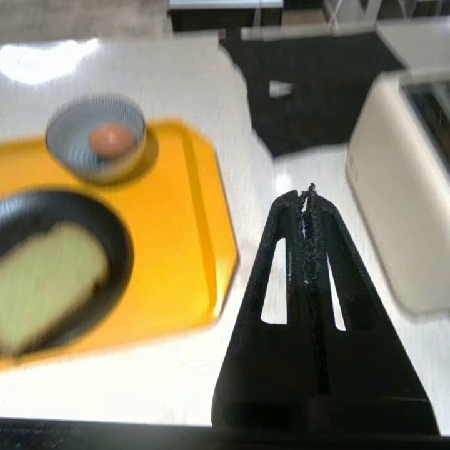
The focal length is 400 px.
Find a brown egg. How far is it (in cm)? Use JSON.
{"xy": [112, 141], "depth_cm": 49.1}
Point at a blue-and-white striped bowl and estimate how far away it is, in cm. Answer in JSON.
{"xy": [95, 110], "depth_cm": 50.1}
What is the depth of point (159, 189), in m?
0.518
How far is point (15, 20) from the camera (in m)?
1.966
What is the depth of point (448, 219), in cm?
32.7
